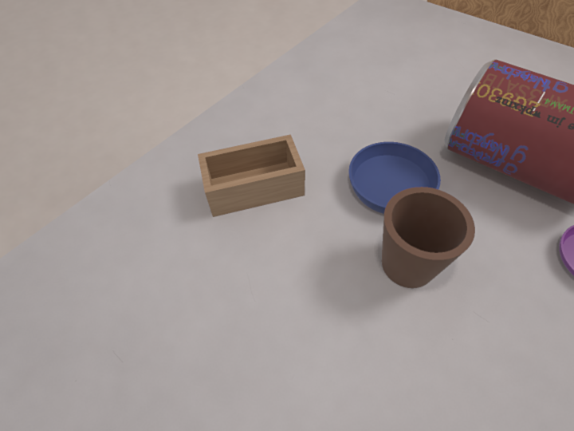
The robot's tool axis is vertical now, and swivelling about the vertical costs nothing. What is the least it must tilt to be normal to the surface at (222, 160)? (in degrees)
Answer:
around 90°
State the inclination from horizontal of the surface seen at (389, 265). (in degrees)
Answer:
around 81°
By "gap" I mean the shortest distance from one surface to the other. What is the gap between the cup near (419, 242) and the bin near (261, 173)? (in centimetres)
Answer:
around 7.1 centimeters
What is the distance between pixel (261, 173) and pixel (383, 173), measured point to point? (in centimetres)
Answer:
around 10.1 centimeters
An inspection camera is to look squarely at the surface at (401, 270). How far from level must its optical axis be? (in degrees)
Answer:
around 8°
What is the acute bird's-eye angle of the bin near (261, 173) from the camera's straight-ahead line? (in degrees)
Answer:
around 77°
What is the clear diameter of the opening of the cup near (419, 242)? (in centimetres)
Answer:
around 4.3 centimeters
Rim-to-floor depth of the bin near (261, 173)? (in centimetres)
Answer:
around 2.5 centimeters
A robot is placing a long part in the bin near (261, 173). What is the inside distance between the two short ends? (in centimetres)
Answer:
around 6.5 centimeters
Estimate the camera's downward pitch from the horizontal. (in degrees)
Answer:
around 55°
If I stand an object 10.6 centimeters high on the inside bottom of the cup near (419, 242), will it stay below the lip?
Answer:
no
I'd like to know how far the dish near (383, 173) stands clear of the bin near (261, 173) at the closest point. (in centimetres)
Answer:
around 3.5 centimeters
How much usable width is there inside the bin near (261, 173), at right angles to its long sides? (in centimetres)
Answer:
around 3.0 centimeters
